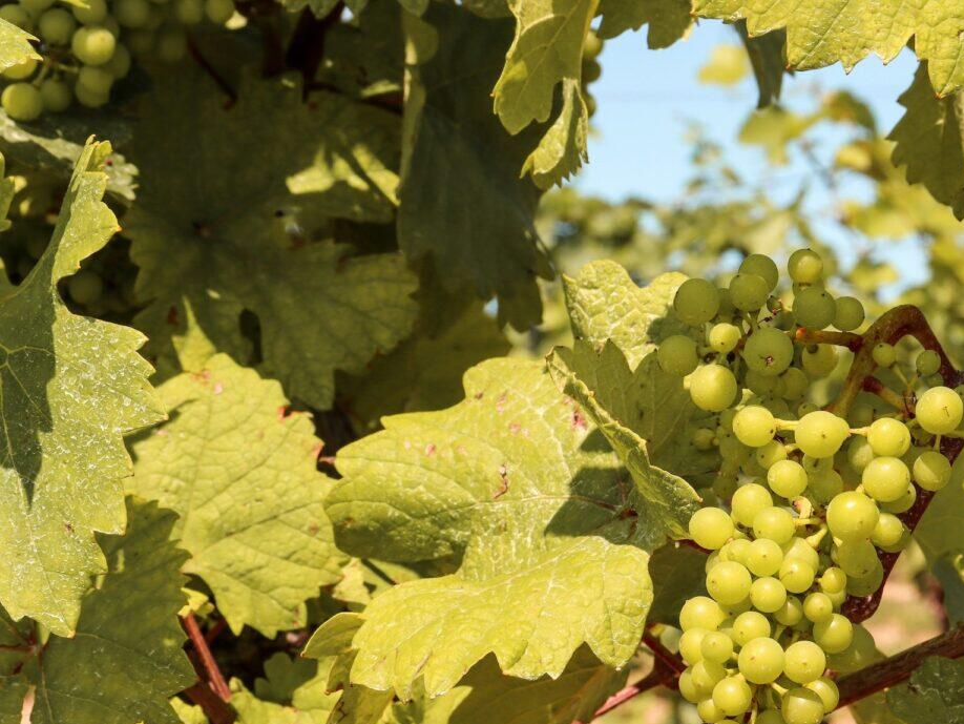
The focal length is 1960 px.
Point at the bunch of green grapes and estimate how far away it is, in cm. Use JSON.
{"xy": [796, 495], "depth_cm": 51.9}
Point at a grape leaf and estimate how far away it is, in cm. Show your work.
Position in the image: (266, 228)
Edges: (188, 71), (332, 399)
Size in the image = √((332 − 188)² + (399 − 71)²) = 358 px
Physical size ≈ 12.9 cm
Distance from the camera = focal length × physical size ÷ size in the image = 1960 × 12.9 ÷ 358 = 70.6 cm
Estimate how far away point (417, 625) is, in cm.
53.8
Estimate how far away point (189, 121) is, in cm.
70.8
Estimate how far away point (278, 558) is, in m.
0.64
